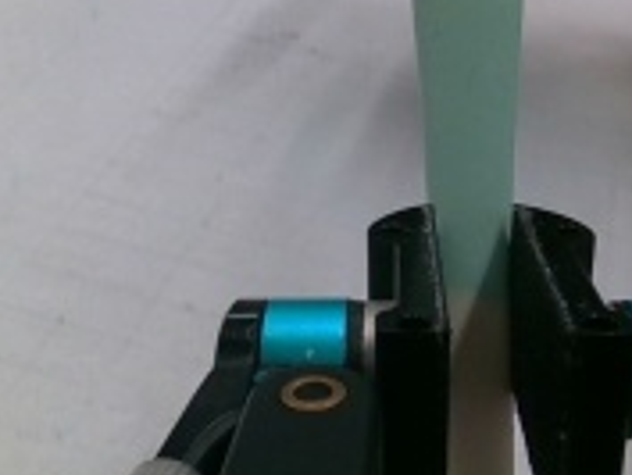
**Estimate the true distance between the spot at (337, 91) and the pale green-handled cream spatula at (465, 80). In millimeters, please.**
~287 mm

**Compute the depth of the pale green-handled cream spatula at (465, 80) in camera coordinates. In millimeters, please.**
~95 mm

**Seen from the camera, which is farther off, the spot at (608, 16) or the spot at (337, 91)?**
The spot at (608, 16)

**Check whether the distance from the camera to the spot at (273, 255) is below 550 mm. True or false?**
True

